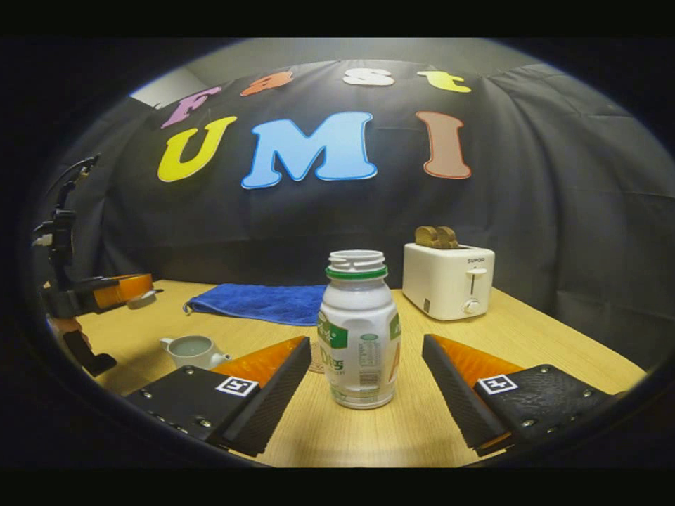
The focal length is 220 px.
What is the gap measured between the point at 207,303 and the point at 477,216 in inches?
27.12

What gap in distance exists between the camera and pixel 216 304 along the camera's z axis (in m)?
0.38

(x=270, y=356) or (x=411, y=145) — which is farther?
(x=411, y=145)

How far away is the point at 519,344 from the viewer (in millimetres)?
191

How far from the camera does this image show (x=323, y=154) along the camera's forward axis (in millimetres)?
477

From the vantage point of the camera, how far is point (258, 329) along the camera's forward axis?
1.071 feet

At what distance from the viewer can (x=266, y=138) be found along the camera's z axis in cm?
48.0

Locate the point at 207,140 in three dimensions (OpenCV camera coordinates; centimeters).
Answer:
(-47.6, -47.0, 51.7)

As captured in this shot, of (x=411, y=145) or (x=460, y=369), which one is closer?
(x=460, y=369)

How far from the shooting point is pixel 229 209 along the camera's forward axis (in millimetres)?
538

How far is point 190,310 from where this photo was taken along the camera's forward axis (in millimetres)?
378

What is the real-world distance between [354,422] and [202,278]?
2.232 ft

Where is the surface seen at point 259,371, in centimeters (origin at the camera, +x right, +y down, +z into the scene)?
(-4.3, 6.8, 8.8)

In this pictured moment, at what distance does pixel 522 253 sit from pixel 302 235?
0.63 m

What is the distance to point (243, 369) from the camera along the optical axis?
88 mm

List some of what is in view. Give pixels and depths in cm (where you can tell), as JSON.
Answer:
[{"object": "wooden table", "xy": [534, 345]}, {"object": "uncovered white teapot", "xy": [192, 349]}, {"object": "white capless water bottle", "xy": [358, 331]}, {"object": "white toaster", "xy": [449, 281], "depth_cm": 30.1}, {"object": "folded blue towel", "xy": [261, 302], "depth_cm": 40.0}, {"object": "lid", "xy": [143, 299]}]

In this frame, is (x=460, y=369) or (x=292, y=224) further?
(x=292, y=224)

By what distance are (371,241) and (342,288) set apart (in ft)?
1.28
